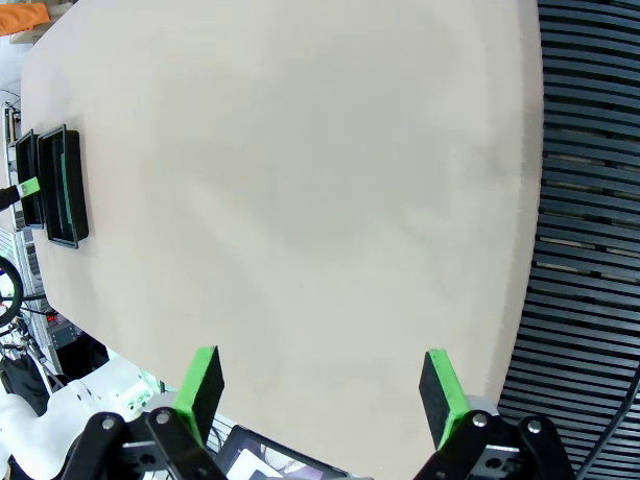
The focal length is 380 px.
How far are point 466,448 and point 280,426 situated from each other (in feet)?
1.114

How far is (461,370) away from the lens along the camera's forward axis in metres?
0.253

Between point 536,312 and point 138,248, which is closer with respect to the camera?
point 536,312

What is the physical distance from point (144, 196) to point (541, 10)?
417mm

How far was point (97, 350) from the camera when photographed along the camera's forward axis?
88.11 inches

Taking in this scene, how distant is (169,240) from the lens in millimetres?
392

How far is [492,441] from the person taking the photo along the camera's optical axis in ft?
0.273

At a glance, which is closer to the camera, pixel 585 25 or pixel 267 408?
pixel 585 25

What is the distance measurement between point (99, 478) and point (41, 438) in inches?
29.96

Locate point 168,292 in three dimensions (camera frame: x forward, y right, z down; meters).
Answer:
(0.417, -0.180, 0.062)

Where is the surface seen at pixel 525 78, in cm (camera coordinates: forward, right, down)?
(18.9, 12.5, -9.9)

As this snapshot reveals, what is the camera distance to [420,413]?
0.918ft

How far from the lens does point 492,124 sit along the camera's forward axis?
207mm

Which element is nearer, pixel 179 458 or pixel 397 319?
pixel 179 458

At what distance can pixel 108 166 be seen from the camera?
0.431 m

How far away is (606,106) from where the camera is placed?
0.509 ft

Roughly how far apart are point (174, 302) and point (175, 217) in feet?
0.347
